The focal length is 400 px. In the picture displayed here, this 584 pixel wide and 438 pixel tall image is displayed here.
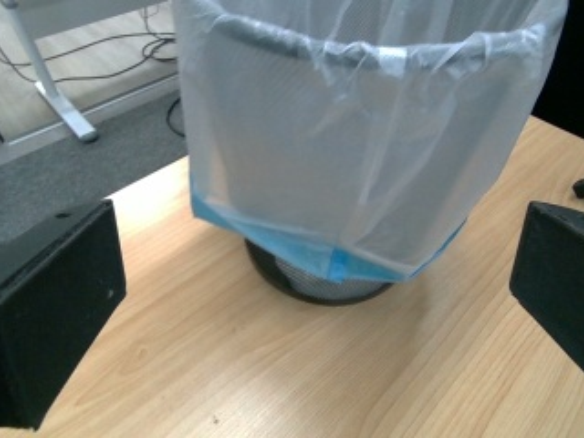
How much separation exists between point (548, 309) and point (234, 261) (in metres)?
0.359

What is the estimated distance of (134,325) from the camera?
373 mm

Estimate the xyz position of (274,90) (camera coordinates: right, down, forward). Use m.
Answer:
(-0.009, -0.063, 0.193)

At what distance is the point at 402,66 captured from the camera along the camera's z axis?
0.170m

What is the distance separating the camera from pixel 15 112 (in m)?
1.633

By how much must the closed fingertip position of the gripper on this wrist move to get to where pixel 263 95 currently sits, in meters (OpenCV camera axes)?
(-0.024, -0.064, 0.087)

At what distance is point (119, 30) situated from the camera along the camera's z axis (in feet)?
6.990

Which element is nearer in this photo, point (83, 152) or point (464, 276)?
point (464, 276)

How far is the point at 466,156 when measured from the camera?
21.8 cm

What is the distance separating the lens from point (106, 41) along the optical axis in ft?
6.728

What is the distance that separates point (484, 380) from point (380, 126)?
0.897 feet

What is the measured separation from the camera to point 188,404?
1.078 ft

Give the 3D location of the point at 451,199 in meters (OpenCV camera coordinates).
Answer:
(0.097, -0.012, 0.241)

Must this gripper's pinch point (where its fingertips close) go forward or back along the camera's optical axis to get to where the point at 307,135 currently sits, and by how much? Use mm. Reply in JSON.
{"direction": "forward", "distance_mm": 89}

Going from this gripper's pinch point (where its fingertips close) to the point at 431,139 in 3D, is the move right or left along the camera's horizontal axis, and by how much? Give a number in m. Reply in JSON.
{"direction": "right", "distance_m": 0.063}

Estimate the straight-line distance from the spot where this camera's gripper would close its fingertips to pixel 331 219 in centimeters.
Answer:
14.8

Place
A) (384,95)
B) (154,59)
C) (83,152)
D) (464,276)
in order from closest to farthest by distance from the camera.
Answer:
(384,95)
(464,276)
(83,152)
(154,59)

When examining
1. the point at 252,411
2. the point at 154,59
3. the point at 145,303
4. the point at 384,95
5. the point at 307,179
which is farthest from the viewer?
the point at 154,59

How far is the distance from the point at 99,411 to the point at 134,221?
205mm

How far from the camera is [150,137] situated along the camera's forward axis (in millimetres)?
1542

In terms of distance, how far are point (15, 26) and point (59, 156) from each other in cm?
51.2

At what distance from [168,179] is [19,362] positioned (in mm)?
460

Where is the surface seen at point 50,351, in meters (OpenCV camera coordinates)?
(-0.042, 0.023, 0.068)

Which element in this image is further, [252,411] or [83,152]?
[83,152]

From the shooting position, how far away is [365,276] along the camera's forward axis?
11.73 inches

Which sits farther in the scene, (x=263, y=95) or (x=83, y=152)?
(x=83, y=152)

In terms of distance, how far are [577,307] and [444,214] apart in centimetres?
18.0
